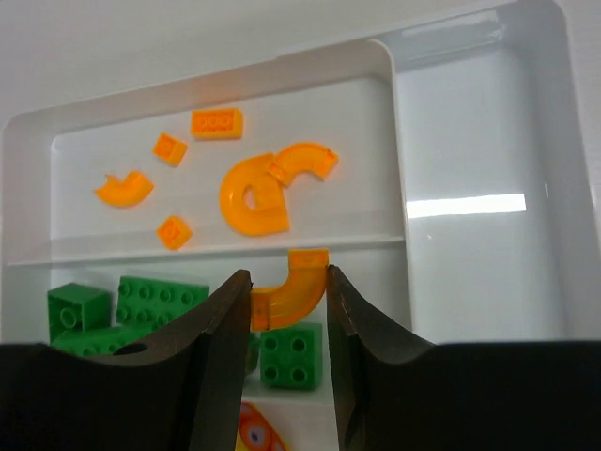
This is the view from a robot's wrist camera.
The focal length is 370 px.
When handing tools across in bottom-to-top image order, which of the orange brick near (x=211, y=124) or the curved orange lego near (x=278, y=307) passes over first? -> The curved orange lego.
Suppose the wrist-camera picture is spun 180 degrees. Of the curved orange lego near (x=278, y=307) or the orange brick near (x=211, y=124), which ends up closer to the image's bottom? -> The orange brick.
